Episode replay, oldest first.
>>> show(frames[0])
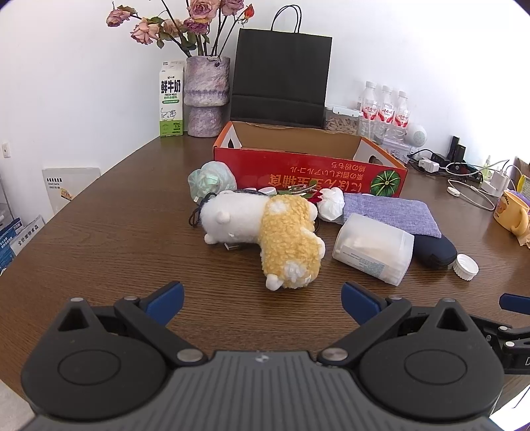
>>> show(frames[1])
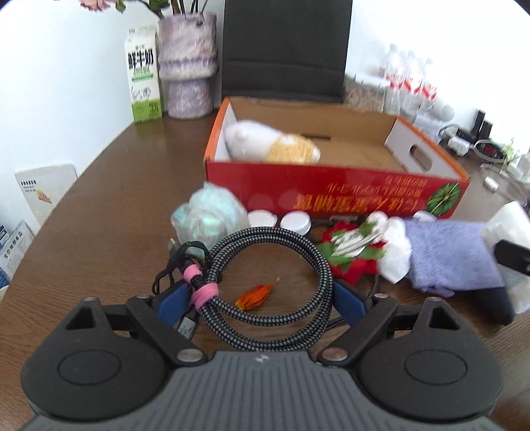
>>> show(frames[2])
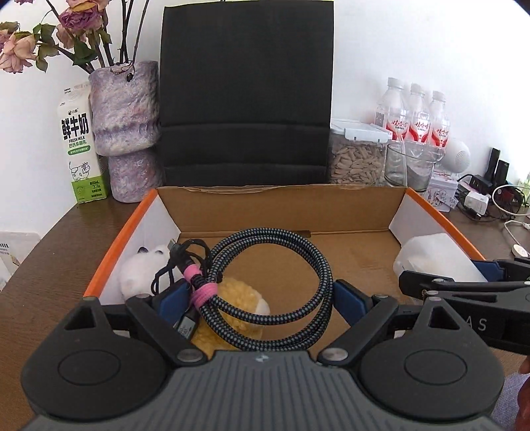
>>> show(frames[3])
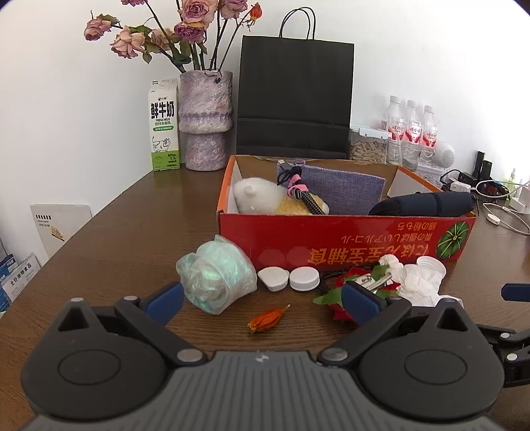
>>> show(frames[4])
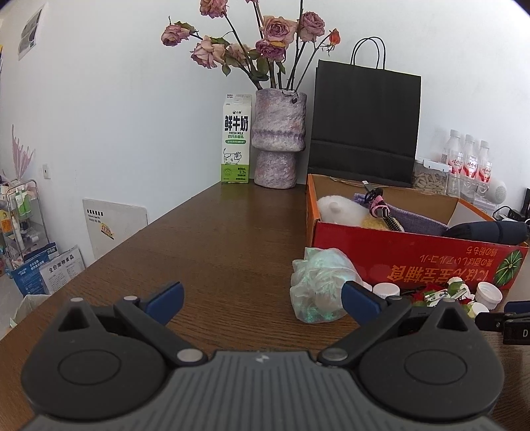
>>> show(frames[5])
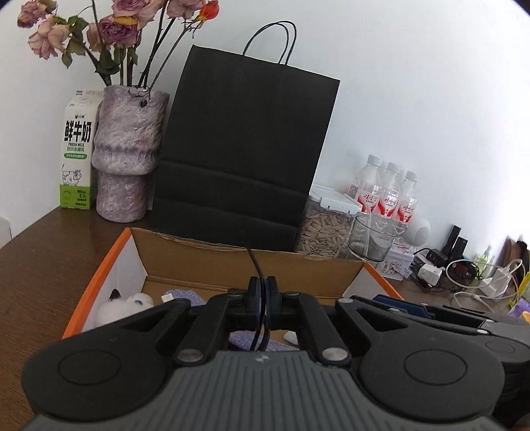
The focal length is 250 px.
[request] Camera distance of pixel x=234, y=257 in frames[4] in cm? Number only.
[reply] 30.0
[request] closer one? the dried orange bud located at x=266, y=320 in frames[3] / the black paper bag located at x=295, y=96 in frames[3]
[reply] dried orange bud
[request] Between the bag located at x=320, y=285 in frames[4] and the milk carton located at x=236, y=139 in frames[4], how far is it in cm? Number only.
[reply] 50.1
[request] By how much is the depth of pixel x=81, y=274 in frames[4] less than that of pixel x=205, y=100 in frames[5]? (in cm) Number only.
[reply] 11.9
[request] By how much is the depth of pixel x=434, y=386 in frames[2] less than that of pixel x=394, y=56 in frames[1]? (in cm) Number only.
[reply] 41.2
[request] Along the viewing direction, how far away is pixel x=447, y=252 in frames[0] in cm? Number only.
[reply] 25.7
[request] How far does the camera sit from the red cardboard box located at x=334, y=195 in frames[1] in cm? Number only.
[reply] 24.4
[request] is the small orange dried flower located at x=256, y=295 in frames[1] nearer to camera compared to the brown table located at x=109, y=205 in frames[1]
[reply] Yes.
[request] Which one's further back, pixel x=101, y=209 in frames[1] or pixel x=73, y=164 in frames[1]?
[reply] pixel x=73, y=164 in frames[1]
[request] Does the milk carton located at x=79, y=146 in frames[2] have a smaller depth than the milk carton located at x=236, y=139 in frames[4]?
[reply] Yes.
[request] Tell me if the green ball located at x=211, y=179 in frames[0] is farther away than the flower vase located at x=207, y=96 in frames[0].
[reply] No.
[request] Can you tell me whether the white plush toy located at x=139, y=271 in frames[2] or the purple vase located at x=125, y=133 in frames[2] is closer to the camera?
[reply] white plush toy
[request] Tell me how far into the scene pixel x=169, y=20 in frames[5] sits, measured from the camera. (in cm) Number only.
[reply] 29.1
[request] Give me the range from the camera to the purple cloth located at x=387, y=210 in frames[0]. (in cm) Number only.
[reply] 32.2
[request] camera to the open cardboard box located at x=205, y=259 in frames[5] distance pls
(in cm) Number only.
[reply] 29.4
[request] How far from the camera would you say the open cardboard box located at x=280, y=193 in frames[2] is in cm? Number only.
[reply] 28.8
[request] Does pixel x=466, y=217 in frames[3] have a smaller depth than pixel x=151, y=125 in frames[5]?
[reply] Yes.
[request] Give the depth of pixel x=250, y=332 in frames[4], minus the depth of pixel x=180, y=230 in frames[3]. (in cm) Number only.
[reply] -14.3
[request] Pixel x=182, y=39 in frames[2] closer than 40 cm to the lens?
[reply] Yes.
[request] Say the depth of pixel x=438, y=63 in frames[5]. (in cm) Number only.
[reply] 43.2
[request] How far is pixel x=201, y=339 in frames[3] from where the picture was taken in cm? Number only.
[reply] 17.9
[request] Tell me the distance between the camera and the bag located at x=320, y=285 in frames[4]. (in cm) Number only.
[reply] 18.4
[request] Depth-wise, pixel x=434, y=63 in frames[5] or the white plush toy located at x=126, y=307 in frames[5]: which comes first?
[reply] white plush toy located at x=126, y=307 in frames[5]
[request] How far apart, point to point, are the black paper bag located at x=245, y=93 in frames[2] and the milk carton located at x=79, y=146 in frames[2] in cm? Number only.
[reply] 32.0
